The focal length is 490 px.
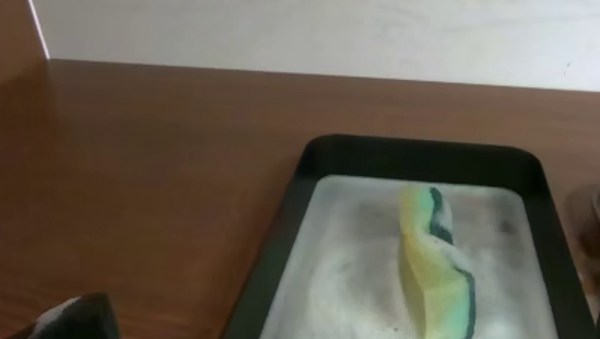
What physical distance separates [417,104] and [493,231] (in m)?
0.228

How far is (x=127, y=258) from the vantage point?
1.210ft

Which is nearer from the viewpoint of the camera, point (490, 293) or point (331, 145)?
point (490, 293)

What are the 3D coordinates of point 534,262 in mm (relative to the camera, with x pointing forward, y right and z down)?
(322, 162, 65)

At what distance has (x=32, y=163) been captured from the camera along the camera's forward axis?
487 millimetres

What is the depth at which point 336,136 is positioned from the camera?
411 millimetres

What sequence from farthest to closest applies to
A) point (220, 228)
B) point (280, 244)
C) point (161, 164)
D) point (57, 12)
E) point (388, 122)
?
point (57, 12)
point (388, 122)
point (161, 164)
point (220, 228)
point (280, 244)

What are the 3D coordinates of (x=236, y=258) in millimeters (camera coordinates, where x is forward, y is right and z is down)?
(359, -43, 63)

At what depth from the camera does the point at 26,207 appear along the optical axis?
43.0cm

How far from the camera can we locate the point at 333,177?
42.6 cm

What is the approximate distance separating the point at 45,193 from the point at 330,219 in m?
0.248

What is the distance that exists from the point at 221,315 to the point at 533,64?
460 millimetres

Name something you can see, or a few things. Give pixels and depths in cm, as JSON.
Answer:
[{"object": "sponge", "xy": [438, 265], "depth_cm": 26.2}]

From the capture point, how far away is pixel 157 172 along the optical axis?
0.461 m

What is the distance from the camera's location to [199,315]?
0.319 m

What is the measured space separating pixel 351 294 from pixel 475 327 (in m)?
0.079

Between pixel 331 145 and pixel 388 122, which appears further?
pixel 388 122

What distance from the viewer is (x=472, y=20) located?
0.545m
